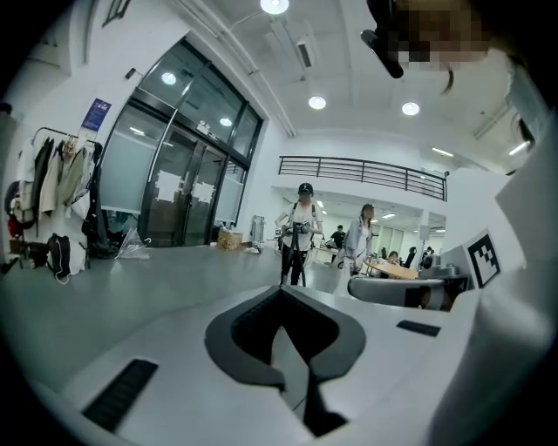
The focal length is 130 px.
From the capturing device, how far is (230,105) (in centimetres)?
288.1

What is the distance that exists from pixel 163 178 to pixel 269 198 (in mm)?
3633

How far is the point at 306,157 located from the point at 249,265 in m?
4.225

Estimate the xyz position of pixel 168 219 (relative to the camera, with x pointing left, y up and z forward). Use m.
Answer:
(2.302, 0.040, 2.252)

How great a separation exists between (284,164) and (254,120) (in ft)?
6.571

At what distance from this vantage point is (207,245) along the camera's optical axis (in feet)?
10.672

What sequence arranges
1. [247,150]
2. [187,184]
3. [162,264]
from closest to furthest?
1. [162,264]
2. [187,184]
3. [247,150]

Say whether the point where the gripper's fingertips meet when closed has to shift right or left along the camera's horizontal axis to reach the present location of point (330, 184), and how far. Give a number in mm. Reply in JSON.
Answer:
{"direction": "right", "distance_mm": 1688}

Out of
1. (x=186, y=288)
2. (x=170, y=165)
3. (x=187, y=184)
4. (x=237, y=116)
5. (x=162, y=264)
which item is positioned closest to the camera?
(x=186, y=288)

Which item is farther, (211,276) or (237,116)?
(237,116)

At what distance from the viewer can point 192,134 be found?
220.9cm

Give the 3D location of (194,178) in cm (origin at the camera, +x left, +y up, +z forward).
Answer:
(192.2, 99.3, 259.7)

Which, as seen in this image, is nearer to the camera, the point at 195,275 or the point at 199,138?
the point at 195,275

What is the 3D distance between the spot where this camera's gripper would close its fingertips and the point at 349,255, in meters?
1.996

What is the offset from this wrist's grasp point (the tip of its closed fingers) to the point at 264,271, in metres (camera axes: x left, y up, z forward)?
(0.324, -0.978, 2.514)

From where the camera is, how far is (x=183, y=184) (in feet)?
7.836

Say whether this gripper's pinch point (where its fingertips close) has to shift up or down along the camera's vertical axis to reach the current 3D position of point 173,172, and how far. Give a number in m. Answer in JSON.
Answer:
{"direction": "up", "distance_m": 1.056}

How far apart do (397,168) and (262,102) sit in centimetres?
494.1

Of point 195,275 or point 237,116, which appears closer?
point 195,275

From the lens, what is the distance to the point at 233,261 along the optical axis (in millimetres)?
2714

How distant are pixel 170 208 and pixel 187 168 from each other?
93.0 cm

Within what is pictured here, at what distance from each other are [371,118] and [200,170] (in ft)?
17.900

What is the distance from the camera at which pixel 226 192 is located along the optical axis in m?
3.579

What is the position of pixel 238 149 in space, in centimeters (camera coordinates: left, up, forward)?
(128.3, 225.7, 368.3)

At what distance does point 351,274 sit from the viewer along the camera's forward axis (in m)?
1.674

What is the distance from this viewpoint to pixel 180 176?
229.8 centimetres

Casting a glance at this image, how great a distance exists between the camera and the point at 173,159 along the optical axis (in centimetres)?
206.5
